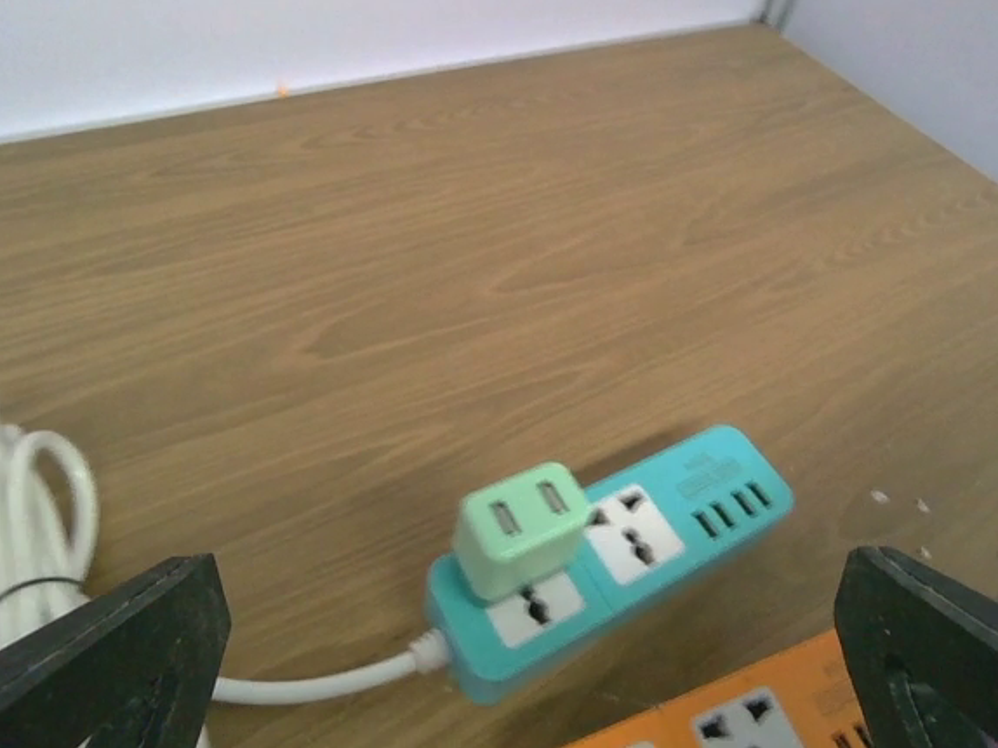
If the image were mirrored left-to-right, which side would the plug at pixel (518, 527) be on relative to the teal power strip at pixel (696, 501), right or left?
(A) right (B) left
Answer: (A)
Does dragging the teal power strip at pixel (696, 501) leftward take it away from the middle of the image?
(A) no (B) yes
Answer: (A)
